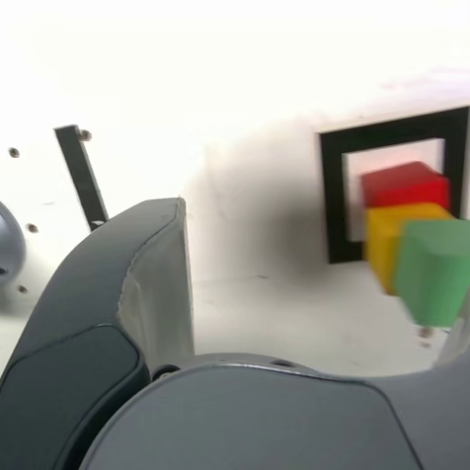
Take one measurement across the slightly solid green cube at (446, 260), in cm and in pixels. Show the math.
Actual size ~ 5.5 cm
Opposite edges: (446, 220), (446, 326)
Size in pixels = 326 - 220 = 106 px
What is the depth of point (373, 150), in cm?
26.7
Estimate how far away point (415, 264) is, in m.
0.19
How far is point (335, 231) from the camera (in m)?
0.30
